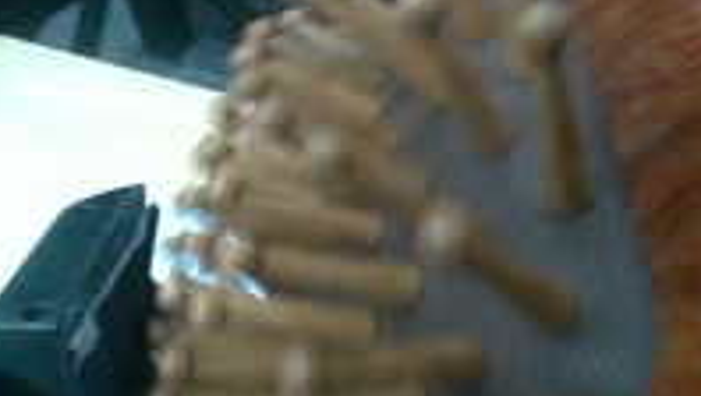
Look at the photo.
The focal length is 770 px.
Q1. What is the distance between the camera and the spot at [86, 175] in cm?
A1. 39.9

Q2. Which object, the spot at [5, 394] or the spot at [40, 143], has more distance to the camera?
A2. spot at [40, 143]

Q3. Taking depth into account, what's the distance between the spot at [143, 19] and the spot at [5, 394] in cm?
A3. 151.3

Q4. how far apart the spot at [33, 15] and the spot at [40, 143]
Use cm.
A4. 113.9

Q5. The spot at [143, 19] closer than the spot at [44, 164]?
A5. Nope.

Q6. What's the z-distance of the spot at [33, 15] from the camera in cm?
A6. 142.5

